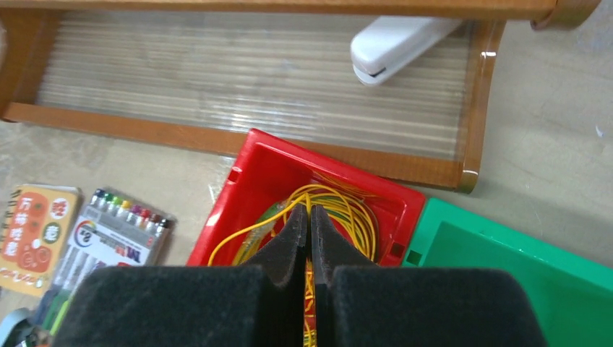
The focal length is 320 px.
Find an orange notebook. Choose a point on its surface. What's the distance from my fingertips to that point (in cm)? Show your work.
Where the fingertips would meet: pixel (308, 210), depth ≈ 15.0 cm
Orange notebook: pixel (41, 212), depth ≈ 32.3 cm
Forward = object depth - fingertip depth = 32.3 - 15.0 = 17.3 cm
Right of the fingertips ≈ -28.1 cm
Down from the fingertips ≈ 2.1 cm
Straight-line distance = √(forward² + right² + down²) = √(17.3² + (-28.1)² + 2.1²) = 33.1 cm
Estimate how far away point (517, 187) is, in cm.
23.7
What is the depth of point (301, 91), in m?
0.292
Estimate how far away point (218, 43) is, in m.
0.324
